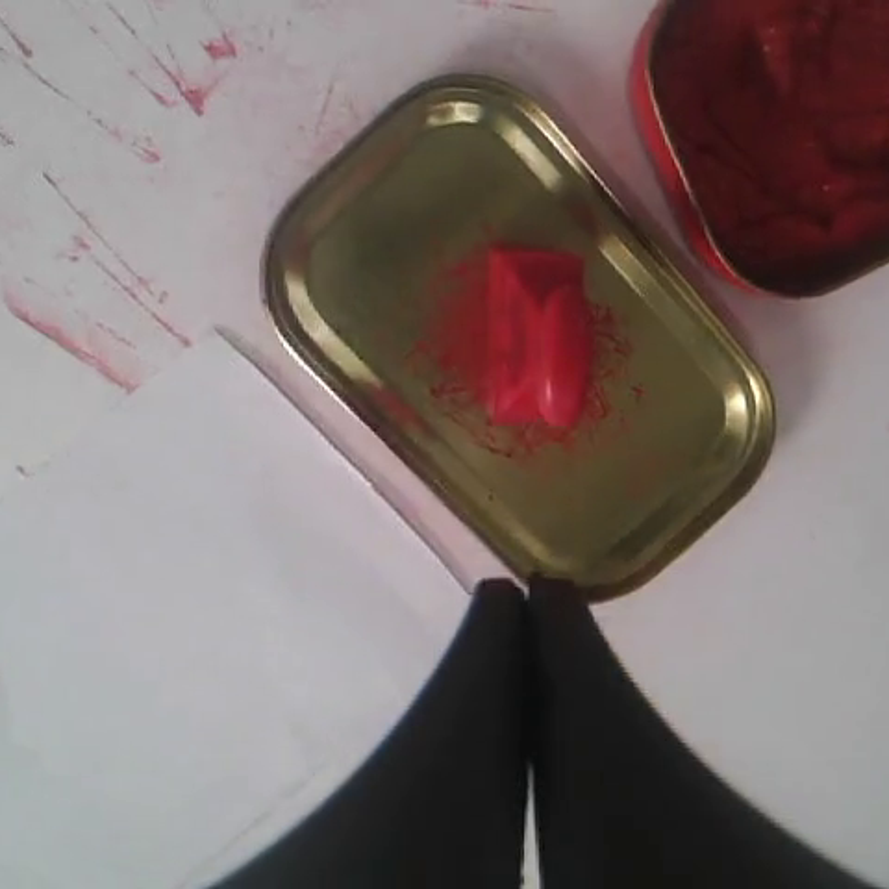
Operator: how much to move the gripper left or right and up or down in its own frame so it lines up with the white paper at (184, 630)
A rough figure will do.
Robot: Move the gripper 9 cm left and 7 cm down.
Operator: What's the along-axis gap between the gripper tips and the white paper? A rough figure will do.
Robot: 11 cm forward.
